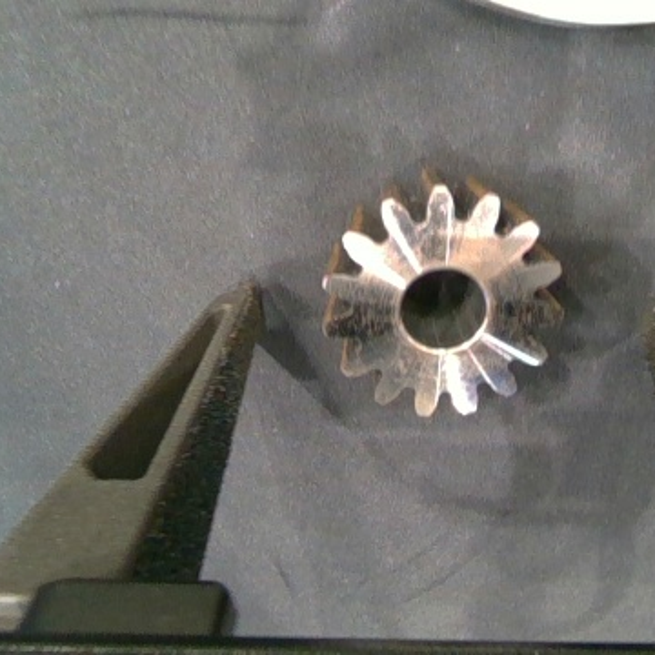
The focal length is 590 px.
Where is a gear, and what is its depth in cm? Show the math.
Pixel: (443, 301)
Edge pixels: (332, 300), (552, 300)
Span in pixels = 552 - 332 = 220 px
Actual span ≈ 4.1 cm
Distance = focal length × actual span / span in pixels = 590 × 4.1 / 220 = 11.0 cm
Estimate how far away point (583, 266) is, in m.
0.130
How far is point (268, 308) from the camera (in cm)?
13.0
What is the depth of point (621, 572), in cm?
16.3
